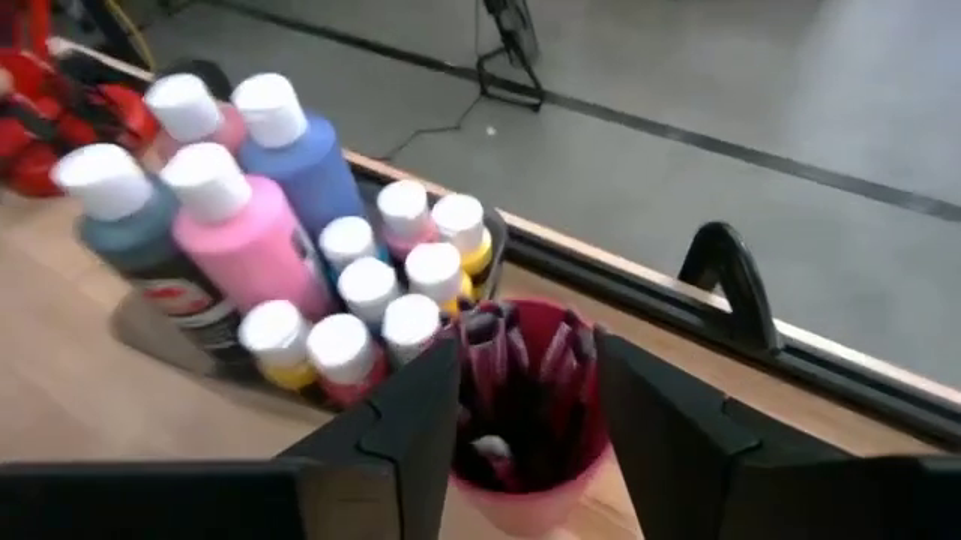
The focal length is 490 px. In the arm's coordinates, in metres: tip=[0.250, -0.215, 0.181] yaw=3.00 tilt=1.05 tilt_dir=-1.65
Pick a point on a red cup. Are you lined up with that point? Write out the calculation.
Red cup: pixel (542, 317)
Spot straight below the gripper: (551, 507)
Gap right in the image: about 0.002 m
Gap up in the image: about 0.056 m
Image right, in the arm's axes = (cos(yaw), sin(yaw)) = (cos(3.00), sin(3.00)) = (-0.990, 0.141)
Image up, in the arm's axes = (-sin(yaw), cos(yaw)) = (-0.141, -0.990)
Move = gap right * image right + gap up * image up = 0.002 * (-0.990, 0.141) + 0.056 * (-0.141, -0.990) = (-0.010, -0.055) m
Target = tip + move = (0.250, -0.215) + (-0.010, -0.055) = (0.240, -0.270) m
Distance to move = sqrt((-0.010)^2 + (-0.055)^2) = 0.056 m
Lined up (within 0.02 m)? 0.056 >= 0.02, so no
